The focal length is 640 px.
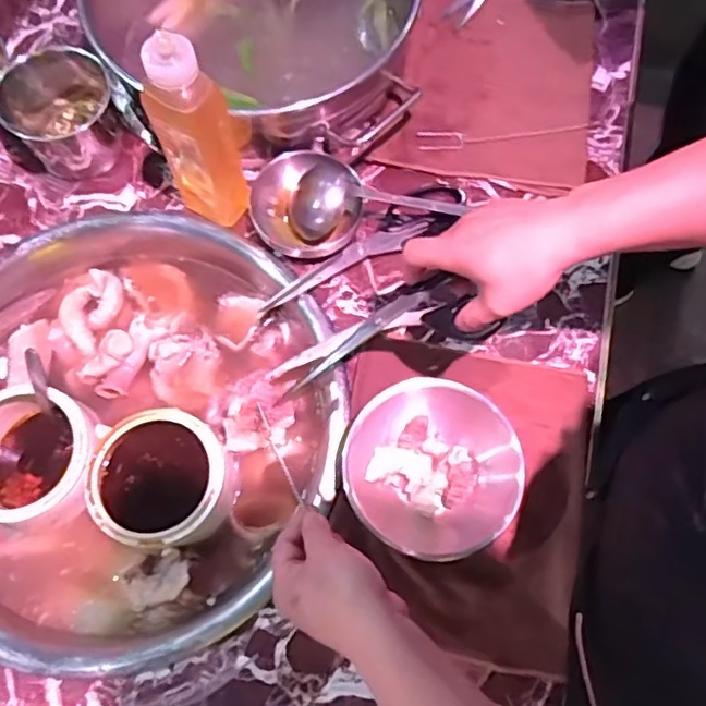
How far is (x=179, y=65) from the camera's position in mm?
507

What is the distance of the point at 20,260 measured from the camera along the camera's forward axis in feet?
2.18

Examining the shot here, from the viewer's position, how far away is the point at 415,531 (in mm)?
538

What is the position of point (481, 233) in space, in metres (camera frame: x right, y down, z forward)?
(0.094, -0.088, 0.468)

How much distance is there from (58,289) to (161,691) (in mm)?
420

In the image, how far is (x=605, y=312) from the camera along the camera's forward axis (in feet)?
2.14

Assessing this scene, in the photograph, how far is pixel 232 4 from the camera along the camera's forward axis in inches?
31.45

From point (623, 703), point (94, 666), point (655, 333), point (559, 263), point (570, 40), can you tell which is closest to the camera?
point (623, 703)

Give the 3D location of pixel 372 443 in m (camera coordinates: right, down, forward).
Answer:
(0.017, 0.083, 0.584)

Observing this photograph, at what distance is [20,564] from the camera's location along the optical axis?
605 mm

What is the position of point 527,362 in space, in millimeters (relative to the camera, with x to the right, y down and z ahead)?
(173, 9, 631)

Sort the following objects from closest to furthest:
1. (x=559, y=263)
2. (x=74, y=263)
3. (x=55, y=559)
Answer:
(x=559, y=263), (x=55, y=559), (x=74, y=263)

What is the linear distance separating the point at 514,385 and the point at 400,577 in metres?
0.21

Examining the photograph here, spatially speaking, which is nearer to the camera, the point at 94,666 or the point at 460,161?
the point at 94,666

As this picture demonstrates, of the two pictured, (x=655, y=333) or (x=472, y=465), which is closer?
(x=472, y=465)

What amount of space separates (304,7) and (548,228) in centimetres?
55.2

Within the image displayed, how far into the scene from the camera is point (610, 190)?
1.419ft

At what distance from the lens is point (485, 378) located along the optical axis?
61.7 cm

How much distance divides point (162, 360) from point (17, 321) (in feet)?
0.55

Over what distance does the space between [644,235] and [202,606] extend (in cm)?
47.9

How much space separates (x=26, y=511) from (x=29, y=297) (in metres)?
0.24

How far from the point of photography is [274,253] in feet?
2.17

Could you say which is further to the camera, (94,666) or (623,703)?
(94,666)
